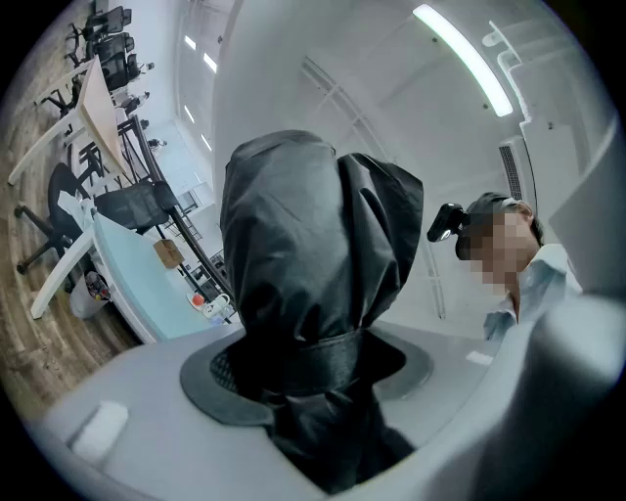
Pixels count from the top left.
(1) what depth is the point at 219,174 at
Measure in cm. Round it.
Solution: ~315 cm.
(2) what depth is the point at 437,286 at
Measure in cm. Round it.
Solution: ~231 cm.
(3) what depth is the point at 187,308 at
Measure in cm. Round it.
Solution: ~70 cm.
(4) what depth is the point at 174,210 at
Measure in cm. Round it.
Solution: ~102 cm.
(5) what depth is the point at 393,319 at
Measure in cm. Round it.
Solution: ~335 cm.
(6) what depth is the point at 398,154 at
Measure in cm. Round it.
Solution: ~160 cm.
